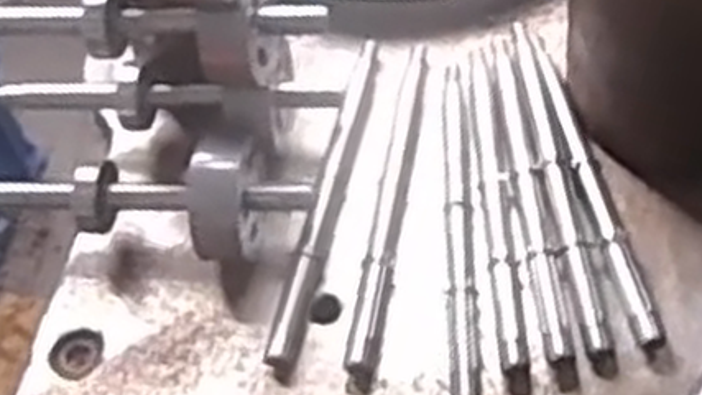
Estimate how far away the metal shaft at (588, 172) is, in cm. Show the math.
Endpoints: (514, 25), (660, 355)
Actual size: about 15.5 cm
Apparent size = sqrt((660 - 514)^2 + (355 - 25)^2) = 361 px
Focal length: about 1280 px
Depth = focal length * actual size / apparent size = 1280 * 15.5 / 361 = 55.0 cm
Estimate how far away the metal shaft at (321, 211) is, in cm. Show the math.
Endpoints: (374, 42), (275, 378)
Actual size: about 15.2 cm
Apparent size = sqrt((374 - 275)^2 + (378 - 42)^2) = 350 px
Depth = focal length * actual size / apparent size = 1280 * 15.2 / 350 = 55.6 cm
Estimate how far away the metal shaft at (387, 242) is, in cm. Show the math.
Endpoints: (416, 49), (356, 394)
Actual size: about 15.2 cm
Apparent size = sqrt((416 - 356)^2 + (394 - 49)^2) = 350 px
Depth = focal length * actual size / apparent size = 1280 * 15.2 / 350 = 55.6 cm
